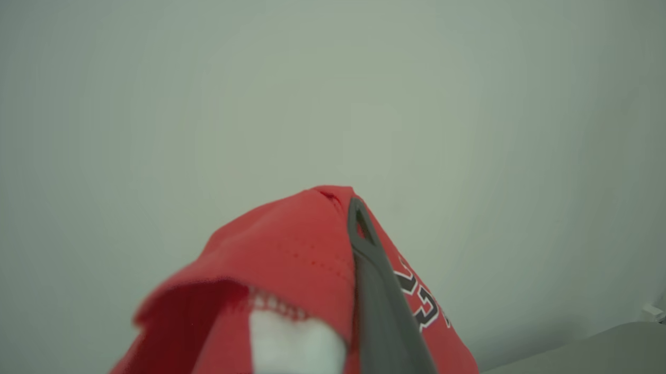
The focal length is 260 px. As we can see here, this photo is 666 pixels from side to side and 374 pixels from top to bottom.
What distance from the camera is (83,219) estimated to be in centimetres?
29.0

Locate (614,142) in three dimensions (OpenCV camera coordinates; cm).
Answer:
(56.7, -8.9, 49.8)

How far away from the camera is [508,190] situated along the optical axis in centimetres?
47.6

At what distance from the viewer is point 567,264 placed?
0.60 meters

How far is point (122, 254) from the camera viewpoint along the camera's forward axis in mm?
320

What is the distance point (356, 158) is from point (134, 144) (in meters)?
0.25

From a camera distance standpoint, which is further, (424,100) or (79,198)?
(424,100)

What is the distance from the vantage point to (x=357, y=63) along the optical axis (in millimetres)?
315

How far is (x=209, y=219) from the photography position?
0.33 metres

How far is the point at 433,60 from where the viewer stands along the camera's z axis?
368 millimetres

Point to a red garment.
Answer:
(291, 260)

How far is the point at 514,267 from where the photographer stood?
553 mm

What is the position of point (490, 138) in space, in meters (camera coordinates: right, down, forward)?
(0.262, -0.080, 0.429)

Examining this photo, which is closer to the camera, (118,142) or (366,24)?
(118,142)

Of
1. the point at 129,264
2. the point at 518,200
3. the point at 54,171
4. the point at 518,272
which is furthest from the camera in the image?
the point at 518,272

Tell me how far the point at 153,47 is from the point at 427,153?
350mm

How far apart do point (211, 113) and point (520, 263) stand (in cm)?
64.8

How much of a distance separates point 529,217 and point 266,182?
52.0cm
